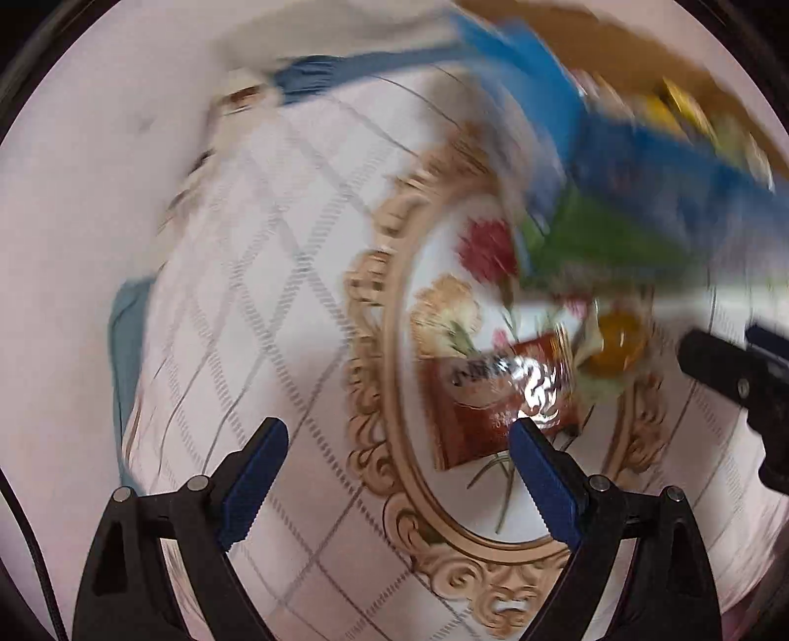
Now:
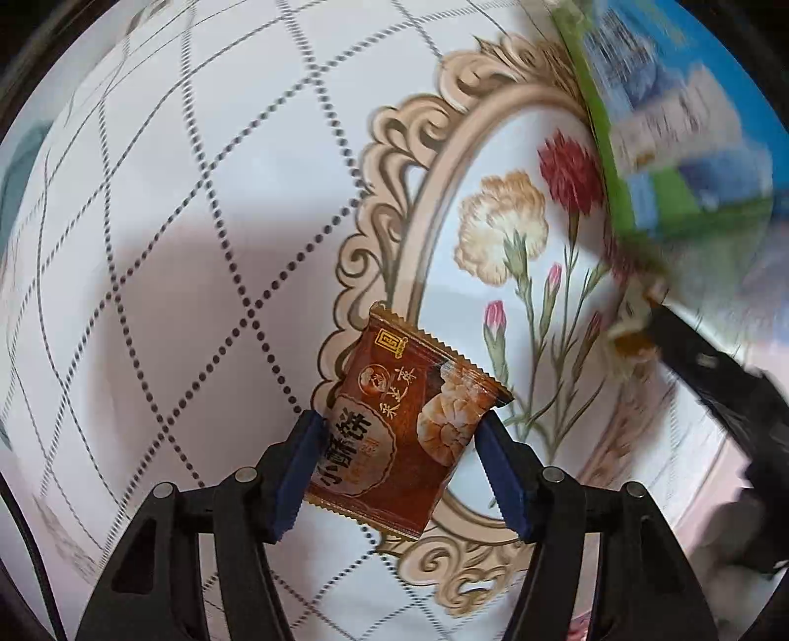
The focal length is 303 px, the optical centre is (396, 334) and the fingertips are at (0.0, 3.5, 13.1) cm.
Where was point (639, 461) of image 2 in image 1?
[669, 472]
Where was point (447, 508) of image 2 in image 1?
[458, 534]
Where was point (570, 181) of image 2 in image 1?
[492, 256]
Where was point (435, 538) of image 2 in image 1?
[456, 559]
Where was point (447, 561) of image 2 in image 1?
[472, 579]
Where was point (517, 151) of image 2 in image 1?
[438, 259]
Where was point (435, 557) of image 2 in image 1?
[461, 575]
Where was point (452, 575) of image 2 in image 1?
[481, 591]
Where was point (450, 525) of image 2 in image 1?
[465, 547]
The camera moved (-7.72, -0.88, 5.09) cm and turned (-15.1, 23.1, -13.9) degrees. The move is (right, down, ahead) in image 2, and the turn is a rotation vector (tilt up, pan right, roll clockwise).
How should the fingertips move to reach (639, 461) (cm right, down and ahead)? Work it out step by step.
In image 1: (669, 472)
Lens distortion: too large to triangulate
Depth by eye ≈ 14.5 cm
Right of the camera ≈ 16.9 cm
Down from the camera ≈ 8.8 cm
From the fingertips = (right, down, depth) - fingertips = (16.9, 8.8, 14.5) - (0.0, 3.5, 13.1) = (16.9, 5.3, 1.4) cm
Is that point where the fingertips would close? no
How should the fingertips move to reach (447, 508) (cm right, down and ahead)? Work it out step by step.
In image 1: (458, 534)
Lens distortion: large, but it has little effect on this depth
With the camera's turn undone = (458, 534) rotated by (15.1, -23.1, 13.9) degrees = (298, 432)
Disparity in x = 298 - 447 = -149 px
Pixels from centre = 298 - 396 = -98 px
Depth = (focal length * move right - pixels from centre * move ahead) / disparity = (303 * (-7.72) - (-98) * 5.09) / (-149) = (-2339.16 - (-498.82)) / (-149) = -1840.34 / (-149) = 12.4 cm
Right of the camera ≈ 2.4 cm
Down from the camera ≈ 8.2 cm
From the fingertips = (right, down, depth) - fingertips = (2.4, 8.2, 12.4) - (0.0, 3.5, 13.1) = (2.4, 4.7, -0.7) cm
Is that point where the fingertips would close? no
